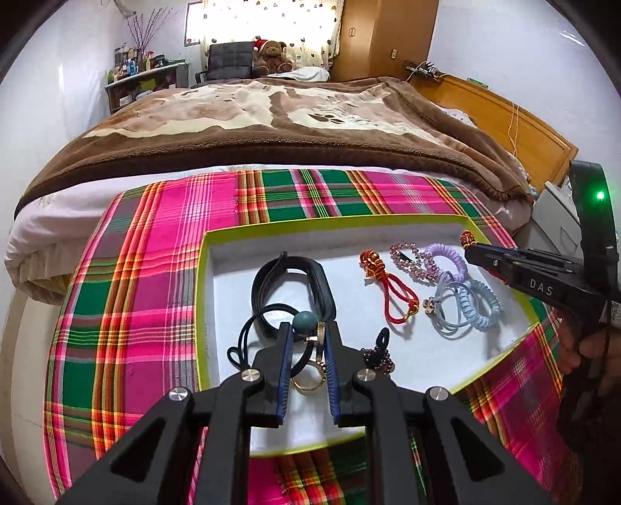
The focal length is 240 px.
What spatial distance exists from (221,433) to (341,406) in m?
0.037

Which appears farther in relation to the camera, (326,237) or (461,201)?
(461,201)

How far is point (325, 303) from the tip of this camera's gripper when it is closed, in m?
0.029

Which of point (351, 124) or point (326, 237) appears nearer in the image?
point (326, 237)

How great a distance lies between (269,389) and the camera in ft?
0.239

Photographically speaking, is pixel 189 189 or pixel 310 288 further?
pixel 189 189

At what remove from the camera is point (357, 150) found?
423 millimetres

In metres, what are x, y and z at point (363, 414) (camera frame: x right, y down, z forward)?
(0.018, 0.046, 0.063)

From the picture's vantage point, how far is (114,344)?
5.05 inches

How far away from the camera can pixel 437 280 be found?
0.656 ft

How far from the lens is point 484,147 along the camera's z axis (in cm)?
64.9

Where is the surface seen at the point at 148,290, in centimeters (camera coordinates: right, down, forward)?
(-12.9, 1.9, 16.3)

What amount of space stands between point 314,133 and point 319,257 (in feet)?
1.442

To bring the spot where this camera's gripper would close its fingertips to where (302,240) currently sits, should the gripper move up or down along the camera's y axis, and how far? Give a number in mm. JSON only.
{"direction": "up", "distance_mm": 57}

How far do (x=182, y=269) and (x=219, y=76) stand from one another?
2.298 metres

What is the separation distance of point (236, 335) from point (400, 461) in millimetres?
131

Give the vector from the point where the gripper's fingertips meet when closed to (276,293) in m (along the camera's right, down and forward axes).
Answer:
(-0.022, -0.016, 0.045)

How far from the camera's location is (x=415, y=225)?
0.219 m

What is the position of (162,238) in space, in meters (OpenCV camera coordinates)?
(-0.139, -0.028, 0.199)

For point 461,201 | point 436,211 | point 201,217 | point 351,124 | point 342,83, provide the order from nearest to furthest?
point 201,217 < point 436,211 < point 461,201 < point 351,124 < point 342,83

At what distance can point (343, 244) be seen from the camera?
0.209 metres

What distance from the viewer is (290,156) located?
400 mm

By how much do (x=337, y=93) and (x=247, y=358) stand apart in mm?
1573

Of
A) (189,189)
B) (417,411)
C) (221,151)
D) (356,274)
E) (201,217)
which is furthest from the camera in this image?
(221,151)

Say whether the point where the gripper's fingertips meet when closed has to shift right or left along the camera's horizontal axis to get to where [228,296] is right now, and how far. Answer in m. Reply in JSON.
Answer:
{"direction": "left", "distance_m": 0.058}

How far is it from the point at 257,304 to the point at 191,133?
0.561m

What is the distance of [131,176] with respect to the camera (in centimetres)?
33.9
